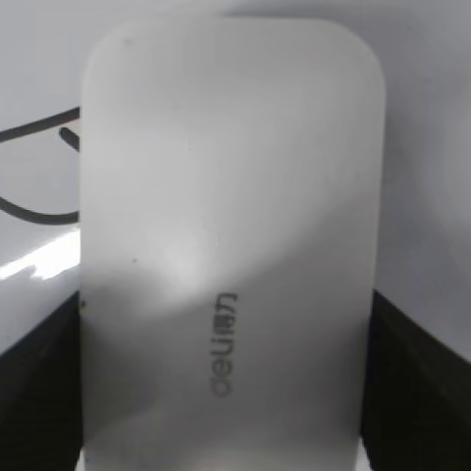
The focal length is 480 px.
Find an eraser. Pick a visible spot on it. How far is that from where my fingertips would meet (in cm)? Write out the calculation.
Where the fingertips would meet: pixel (221, 318), depth ≈ 12.1 cm
Eraser: pixel (224, 217), depth ≈ 9.8 cm
Forward = object depth − fingertip depth = 9.8 − 12.1 = -2.3 cm
Right of the fingertips ≈ 0.1 cm
Down from the fingertips ≈ -2.5 cm
Total distance = √(forward² + right² + down²) = √((-2.3)² + 0.1² + (-2.5)²) = 3.4 cm
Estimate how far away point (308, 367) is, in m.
0.10
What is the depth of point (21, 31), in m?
0.12
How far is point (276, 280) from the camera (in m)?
0.10
